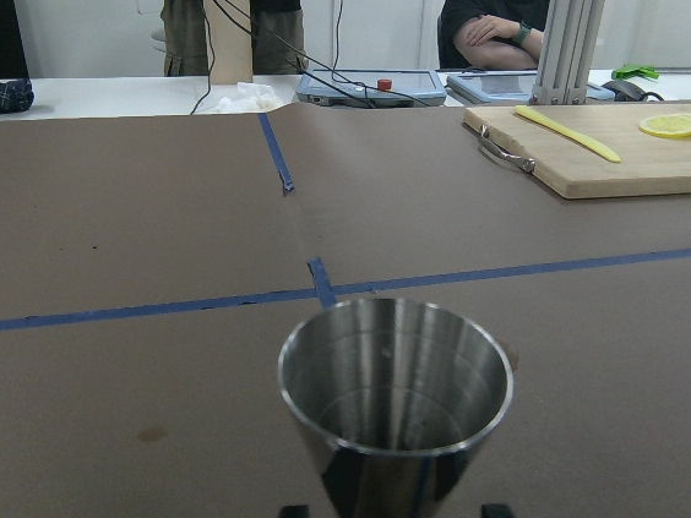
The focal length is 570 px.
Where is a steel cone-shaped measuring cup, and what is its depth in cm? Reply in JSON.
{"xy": [396, 386], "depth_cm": 14.4}
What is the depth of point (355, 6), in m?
2.510
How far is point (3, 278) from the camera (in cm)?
35.4
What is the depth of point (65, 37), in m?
2.266
